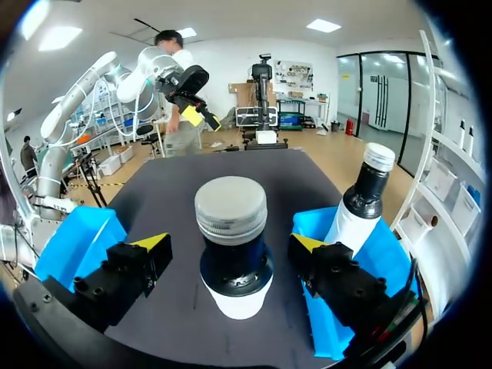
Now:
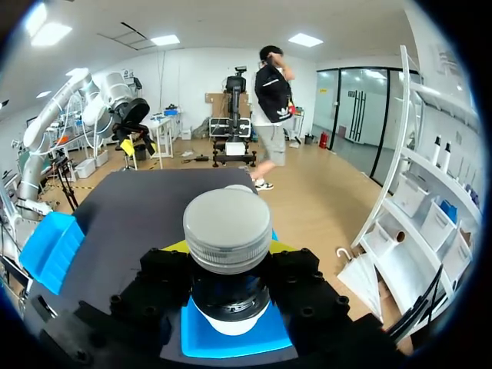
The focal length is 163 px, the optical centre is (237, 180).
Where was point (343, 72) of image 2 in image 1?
[363, 57]
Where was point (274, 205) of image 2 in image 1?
hidden
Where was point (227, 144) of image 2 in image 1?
[257, 132]
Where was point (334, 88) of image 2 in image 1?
[356, 74]
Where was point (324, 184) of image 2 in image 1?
[356, 171]
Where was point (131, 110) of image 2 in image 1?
[189, 77]
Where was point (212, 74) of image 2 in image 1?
[234, 64]
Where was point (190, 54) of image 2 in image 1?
[208, 46]
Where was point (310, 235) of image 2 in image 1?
hidden
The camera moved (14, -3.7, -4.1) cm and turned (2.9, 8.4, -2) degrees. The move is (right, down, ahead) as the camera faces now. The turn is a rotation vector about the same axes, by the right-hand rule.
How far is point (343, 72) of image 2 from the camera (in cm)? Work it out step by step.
Same point in image 1: (363, 57)
Lens distortion: too large to triangulate
Depth ≈ 266.8 cm
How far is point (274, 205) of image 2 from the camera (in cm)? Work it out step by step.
Same point in image 1: hidden, so can't triangulate
Depth ≈ 177.1 cm
